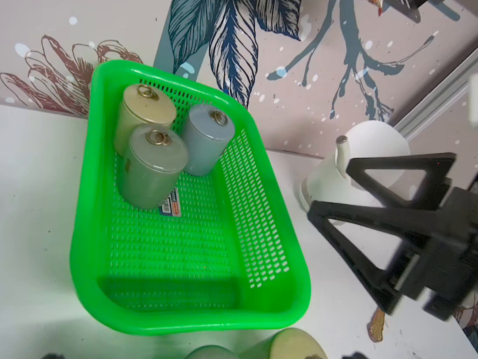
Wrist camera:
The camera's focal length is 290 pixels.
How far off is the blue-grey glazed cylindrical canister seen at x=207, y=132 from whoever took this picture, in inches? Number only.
17.5
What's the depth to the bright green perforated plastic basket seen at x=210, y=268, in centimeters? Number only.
41.4
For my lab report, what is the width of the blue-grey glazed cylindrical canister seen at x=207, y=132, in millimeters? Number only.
72
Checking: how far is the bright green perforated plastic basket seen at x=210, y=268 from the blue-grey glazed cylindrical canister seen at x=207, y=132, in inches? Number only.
7.4
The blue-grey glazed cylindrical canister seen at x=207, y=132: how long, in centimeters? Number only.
10.7
